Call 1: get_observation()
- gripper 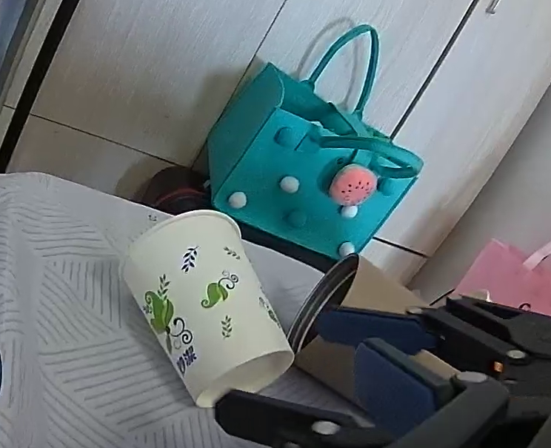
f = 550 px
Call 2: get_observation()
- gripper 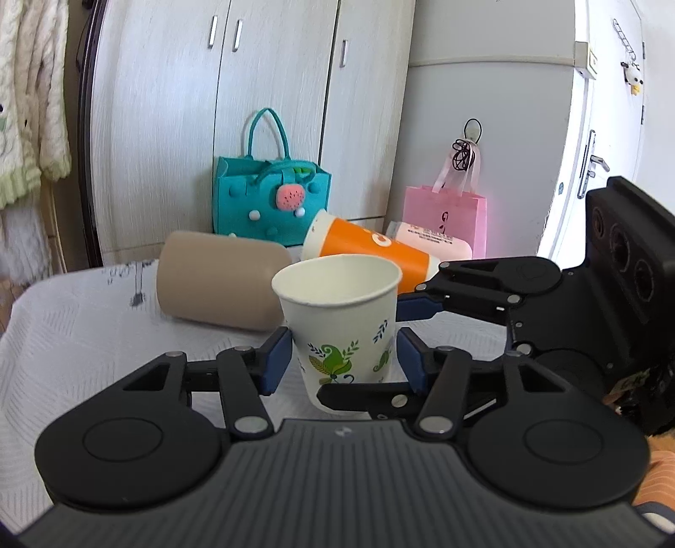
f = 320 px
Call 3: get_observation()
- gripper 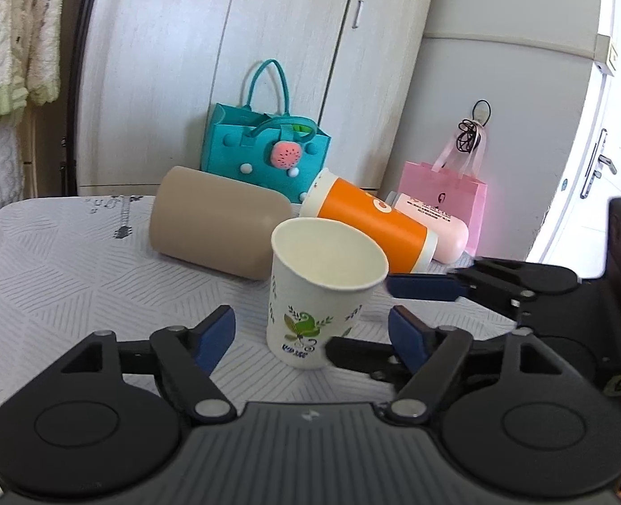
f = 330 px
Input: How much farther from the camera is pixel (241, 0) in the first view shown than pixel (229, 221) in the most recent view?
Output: 0.585 m
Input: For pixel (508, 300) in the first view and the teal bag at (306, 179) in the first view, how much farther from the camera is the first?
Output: 0.244 m
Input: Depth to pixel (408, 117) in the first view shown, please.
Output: 1.080 m
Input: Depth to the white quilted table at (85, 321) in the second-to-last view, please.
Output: 0.212 m
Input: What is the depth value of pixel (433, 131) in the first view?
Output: 1.121 m
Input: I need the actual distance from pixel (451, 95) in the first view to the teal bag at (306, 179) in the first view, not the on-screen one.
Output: 0.464 m
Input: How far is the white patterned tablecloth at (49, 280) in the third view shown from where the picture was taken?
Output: 0.196 m
